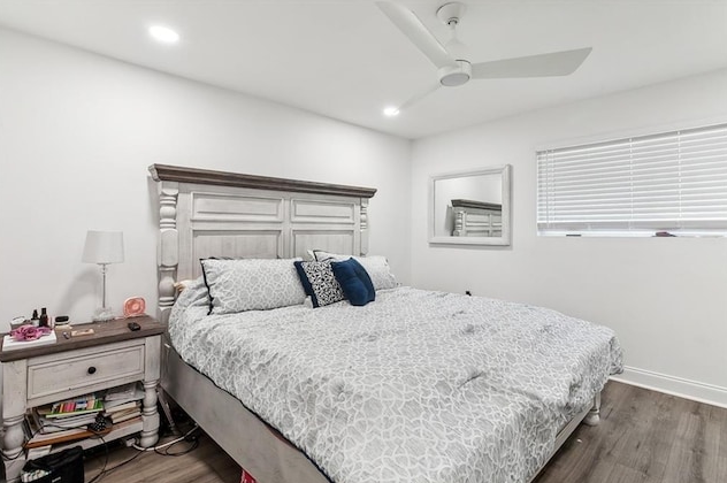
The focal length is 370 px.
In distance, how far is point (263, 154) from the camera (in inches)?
129

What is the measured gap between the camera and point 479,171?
13.1 feet

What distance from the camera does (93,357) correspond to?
6.47 feet

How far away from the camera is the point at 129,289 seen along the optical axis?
255cm

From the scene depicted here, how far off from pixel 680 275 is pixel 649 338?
566 millimetres

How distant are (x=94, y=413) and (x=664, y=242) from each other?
4.08 m

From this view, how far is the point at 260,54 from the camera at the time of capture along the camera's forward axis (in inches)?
96.3

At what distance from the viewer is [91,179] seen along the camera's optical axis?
2.39m

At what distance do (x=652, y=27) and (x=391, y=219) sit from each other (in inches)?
113

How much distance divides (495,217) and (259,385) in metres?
3.07

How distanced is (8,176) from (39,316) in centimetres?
83

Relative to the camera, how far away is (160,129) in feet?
8.80

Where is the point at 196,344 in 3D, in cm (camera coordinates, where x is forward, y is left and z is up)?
(211, 96, -59)

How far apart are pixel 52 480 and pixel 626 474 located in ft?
9.26

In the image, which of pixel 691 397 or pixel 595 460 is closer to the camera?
pixel 595 460

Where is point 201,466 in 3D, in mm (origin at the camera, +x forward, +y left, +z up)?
(2001, 886, -1233)

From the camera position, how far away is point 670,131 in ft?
9.49

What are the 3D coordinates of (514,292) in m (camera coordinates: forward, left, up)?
(3.74, -1.54, -0.52)

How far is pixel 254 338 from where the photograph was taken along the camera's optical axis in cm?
182

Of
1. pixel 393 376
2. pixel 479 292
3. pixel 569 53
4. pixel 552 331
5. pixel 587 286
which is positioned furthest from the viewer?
pixel 479 292

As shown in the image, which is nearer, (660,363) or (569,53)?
(569,53)

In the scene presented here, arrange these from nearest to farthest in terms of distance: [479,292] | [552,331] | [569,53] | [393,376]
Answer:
[393,376], [569,53], [552,331], [479,292]
